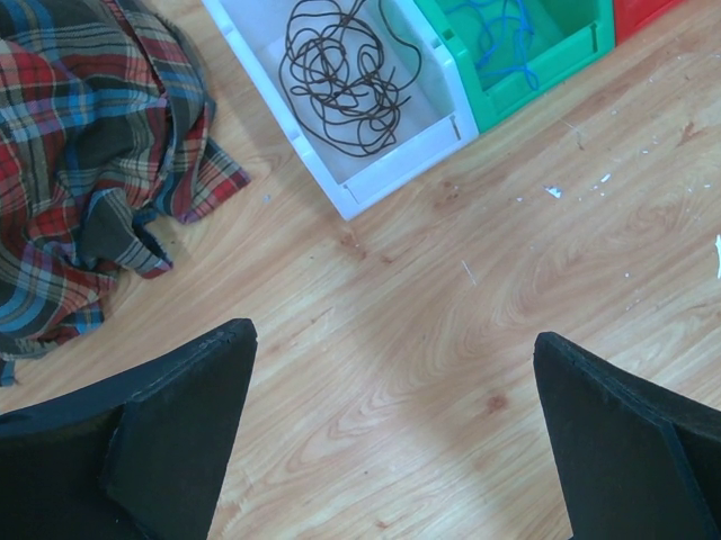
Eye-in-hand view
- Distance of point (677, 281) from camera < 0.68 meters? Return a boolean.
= true
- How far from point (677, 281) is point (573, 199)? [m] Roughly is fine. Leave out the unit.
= 0.10
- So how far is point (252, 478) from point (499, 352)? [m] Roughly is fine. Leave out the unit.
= 0.22
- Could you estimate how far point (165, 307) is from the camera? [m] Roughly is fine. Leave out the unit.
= 0.41
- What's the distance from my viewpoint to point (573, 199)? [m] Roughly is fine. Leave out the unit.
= 0.38
